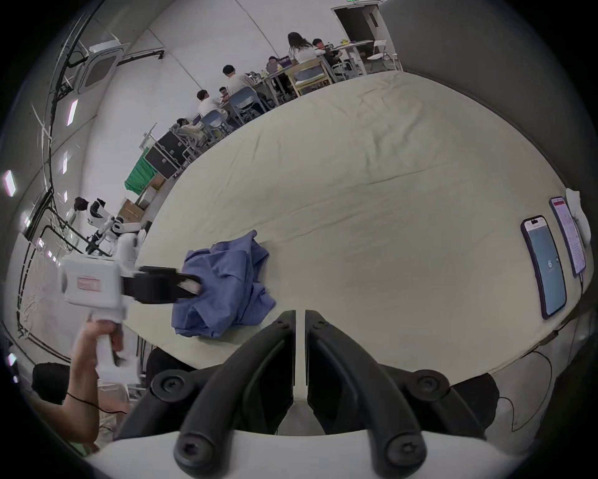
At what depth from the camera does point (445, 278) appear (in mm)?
178

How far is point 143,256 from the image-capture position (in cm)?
82.1

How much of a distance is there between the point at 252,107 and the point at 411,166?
3.170m

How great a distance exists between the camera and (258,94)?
2.256 m

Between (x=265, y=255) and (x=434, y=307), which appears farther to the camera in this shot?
(x=265, y=255)

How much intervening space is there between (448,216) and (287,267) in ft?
0.931

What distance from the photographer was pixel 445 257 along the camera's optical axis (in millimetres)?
190

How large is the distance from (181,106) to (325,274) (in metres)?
7.380

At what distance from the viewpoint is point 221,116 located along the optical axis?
259.3 centimetres

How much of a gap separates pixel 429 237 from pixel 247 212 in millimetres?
407

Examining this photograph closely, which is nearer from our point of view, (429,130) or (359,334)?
(359,334)

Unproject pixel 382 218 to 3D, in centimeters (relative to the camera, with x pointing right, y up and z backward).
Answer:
(13.7, 3.5, -26.8)

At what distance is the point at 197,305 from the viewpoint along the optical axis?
0.778 feet

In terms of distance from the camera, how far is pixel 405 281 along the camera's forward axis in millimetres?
205

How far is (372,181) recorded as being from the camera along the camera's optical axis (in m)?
0.315

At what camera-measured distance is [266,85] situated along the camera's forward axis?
2.515 m

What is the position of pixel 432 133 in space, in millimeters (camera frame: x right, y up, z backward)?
(332, 266, -306)

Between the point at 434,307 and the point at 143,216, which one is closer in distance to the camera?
the point at 434,307

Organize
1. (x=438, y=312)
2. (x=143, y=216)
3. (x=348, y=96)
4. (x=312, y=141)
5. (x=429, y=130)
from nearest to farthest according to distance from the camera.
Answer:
(x=438, y=312) → (x=429, y=130) → (x=312, y=141) → (x=348, y=96) → (x=143, y=216)

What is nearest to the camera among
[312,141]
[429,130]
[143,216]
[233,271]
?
[233,271]

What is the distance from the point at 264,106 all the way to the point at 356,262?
3.213m

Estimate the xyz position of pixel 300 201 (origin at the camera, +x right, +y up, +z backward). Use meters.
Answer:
(0.003, 0.083, -0.376)

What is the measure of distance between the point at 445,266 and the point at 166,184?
24.174ft
